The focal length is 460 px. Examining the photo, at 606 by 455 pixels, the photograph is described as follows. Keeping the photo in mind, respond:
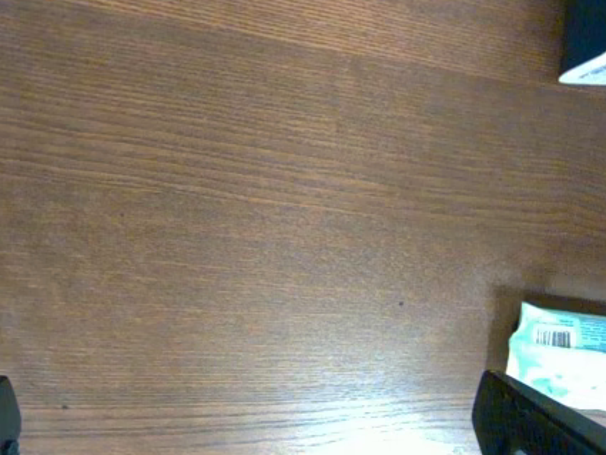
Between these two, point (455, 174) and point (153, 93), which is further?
point (455, 174)

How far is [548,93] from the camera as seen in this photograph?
0.362m

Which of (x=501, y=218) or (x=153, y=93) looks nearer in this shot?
(x=153, y=93)

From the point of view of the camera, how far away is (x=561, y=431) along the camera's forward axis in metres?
0.076

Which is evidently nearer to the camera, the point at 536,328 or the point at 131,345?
the point at 131,345

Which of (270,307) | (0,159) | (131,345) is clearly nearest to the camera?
(0,159)

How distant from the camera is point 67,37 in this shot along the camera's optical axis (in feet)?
0.849

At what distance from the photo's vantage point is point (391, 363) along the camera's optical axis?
34.7 cm

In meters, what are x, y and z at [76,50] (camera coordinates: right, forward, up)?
(-0.134, 0.261, 0.105)

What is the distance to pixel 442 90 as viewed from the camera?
336 mm

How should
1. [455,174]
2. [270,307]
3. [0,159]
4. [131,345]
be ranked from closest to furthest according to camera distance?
[0,159] → [131,345] → [270,307] → [455,174]

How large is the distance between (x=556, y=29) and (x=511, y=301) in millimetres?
202

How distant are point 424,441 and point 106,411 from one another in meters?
0.237

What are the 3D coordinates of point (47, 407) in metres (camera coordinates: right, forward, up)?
(-0.162, 0.275, -0.115)

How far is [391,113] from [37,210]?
23.8 cm

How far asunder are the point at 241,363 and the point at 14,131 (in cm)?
20.4

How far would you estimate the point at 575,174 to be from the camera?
377mm

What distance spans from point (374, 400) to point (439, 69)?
0.788ft

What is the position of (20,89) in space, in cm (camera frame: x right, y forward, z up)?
(-16.5, 25.3, 8.1)

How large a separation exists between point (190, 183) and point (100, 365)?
0.429ft

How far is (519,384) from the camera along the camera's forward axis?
3.65 inches

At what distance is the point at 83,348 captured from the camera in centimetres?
27.8

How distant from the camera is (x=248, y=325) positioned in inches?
12.22
